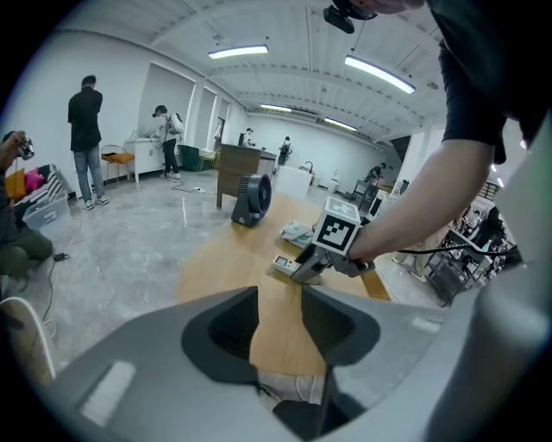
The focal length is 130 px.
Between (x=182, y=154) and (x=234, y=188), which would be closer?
(x=234, y=188)

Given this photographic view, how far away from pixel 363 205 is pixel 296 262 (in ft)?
15.587

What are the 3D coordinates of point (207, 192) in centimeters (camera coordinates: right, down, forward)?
(-112.6, -48.3, 190.7)

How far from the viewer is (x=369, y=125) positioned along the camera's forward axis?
326.8 centimetres

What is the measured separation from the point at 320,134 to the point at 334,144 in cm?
69.5

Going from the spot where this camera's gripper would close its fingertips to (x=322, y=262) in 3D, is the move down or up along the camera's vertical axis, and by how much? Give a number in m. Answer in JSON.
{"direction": "down", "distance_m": 0.025}

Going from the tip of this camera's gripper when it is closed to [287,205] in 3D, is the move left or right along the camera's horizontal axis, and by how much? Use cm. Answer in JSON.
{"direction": "right", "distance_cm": 5.4}

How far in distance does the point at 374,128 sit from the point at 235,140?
535.5 cm

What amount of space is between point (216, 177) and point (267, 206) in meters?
2.999

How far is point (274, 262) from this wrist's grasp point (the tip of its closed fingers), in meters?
0.210

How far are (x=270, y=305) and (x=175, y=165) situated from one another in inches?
122.10

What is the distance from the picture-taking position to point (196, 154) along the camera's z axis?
264.8 cm

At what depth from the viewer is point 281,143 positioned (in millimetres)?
4942

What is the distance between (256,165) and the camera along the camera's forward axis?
4.086 ft

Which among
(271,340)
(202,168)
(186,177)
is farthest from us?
(202,168)

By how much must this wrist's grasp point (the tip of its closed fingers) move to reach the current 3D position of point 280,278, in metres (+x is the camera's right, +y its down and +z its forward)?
(-0.001, 0.083, 0.196)

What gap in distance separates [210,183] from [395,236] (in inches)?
110.49

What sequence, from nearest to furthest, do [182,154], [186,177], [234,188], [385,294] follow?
1. [385,294]
2. [234,188]
3. [186,177]
4. [182,154]

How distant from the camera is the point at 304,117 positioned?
4.180 metres

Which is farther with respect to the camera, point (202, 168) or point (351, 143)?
point (351, 143)

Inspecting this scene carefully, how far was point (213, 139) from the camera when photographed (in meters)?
3.937

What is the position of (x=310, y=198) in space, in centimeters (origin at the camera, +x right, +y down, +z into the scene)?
(79.8, -59.6, 313.0)

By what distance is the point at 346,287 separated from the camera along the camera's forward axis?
31.9 cm

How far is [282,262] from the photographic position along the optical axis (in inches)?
12.61

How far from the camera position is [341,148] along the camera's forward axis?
4546 mm

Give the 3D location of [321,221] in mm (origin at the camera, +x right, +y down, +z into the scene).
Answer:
(73, -3, 213)
